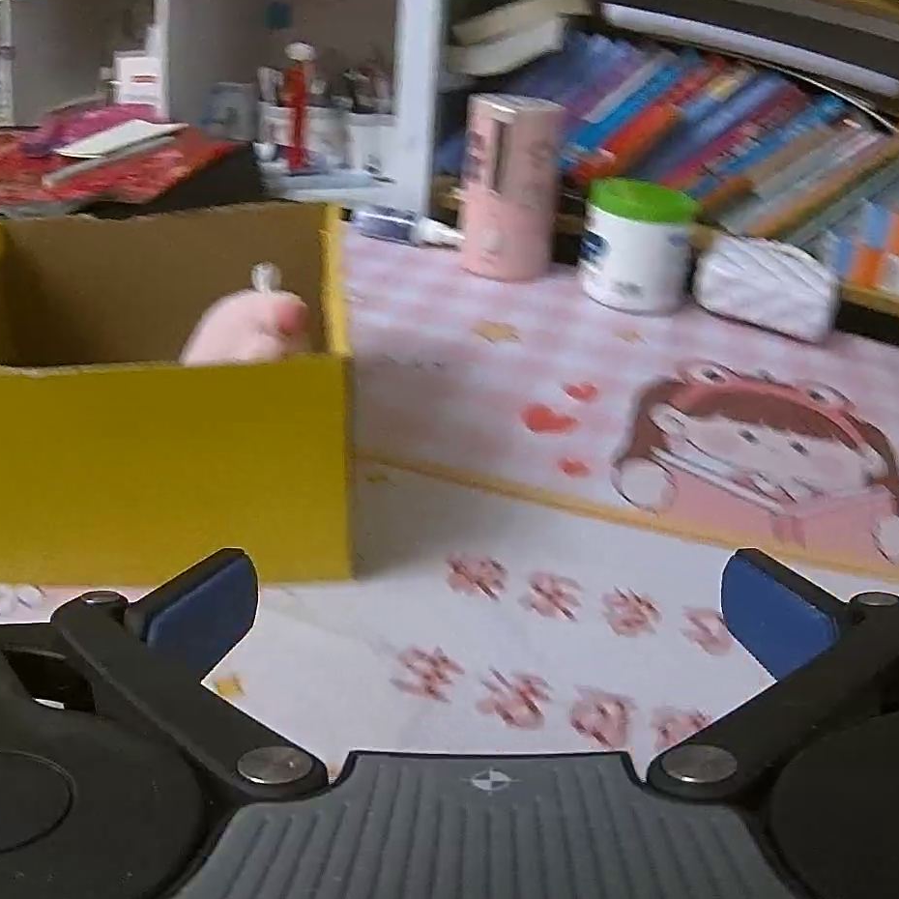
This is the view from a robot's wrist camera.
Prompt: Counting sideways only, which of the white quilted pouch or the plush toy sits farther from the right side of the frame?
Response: the plush toy

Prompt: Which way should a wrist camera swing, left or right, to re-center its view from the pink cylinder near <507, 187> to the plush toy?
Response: left

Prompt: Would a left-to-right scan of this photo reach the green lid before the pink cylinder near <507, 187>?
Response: no

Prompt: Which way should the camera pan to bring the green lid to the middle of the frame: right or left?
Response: right

